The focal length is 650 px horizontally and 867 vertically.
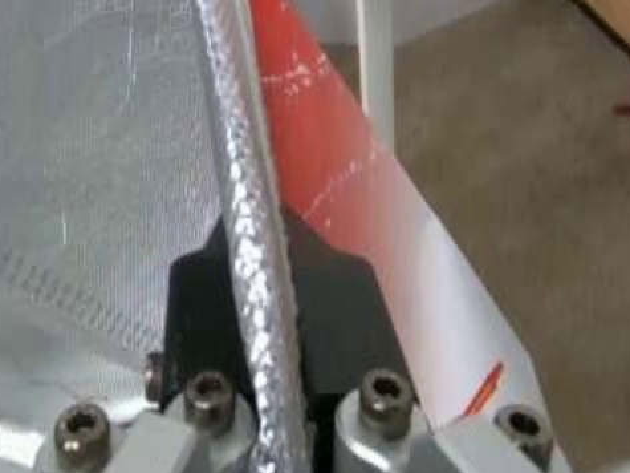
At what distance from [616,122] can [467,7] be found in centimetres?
43.0

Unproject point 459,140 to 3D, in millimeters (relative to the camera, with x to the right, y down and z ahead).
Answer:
(286, -146, 1367)

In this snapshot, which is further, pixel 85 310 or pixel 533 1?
pixel 533 1

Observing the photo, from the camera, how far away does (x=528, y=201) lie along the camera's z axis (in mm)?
1244

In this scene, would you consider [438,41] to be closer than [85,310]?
No

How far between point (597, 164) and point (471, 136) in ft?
0.745

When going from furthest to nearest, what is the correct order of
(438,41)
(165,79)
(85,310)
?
(438,41), (85,310), (165,79)

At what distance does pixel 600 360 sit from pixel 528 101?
0.492 m

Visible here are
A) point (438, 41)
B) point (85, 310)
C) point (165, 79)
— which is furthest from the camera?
point (438, 41)

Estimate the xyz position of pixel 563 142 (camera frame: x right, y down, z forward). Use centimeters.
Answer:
(46.2, -13.4, 130.9)

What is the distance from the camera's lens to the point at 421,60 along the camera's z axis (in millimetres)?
1537

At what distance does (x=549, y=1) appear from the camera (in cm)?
156.5

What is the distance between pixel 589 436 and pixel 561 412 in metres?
0.045

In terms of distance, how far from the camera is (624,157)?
4.144ft

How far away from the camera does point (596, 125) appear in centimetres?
131.8

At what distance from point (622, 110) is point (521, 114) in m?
0.174

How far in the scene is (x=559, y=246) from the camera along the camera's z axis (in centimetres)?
117.6

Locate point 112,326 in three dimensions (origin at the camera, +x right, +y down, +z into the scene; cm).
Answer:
(-7.1, 2.4, 21.9)

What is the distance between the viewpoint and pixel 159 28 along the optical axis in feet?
0.567

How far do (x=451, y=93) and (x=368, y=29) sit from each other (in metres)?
0.472

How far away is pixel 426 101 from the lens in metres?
1.457

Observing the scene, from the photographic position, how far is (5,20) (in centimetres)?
16.9
